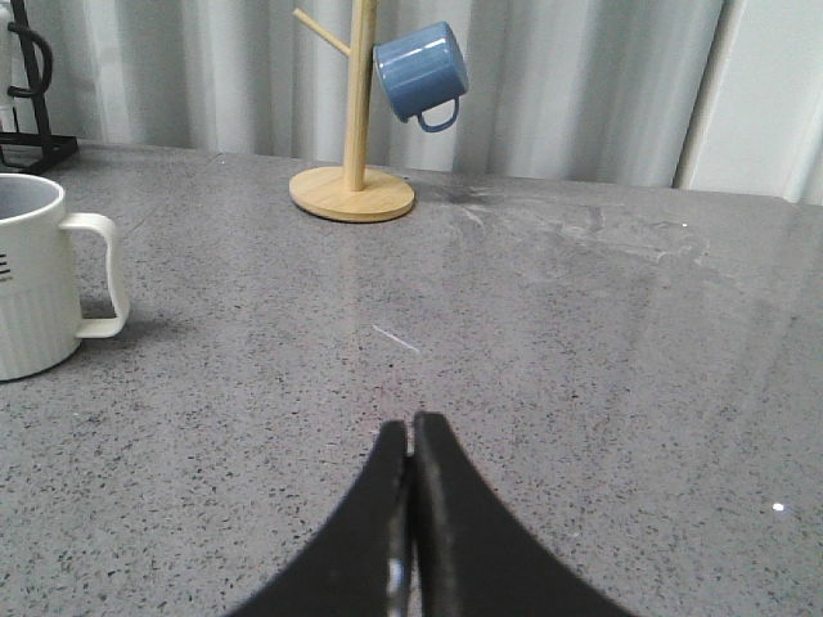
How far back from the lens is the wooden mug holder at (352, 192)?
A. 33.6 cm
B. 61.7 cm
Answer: B. 61.7 cm
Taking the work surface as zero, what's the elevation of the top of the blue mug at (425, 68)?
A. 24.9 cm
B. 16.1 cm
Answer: B. 16.1 cm
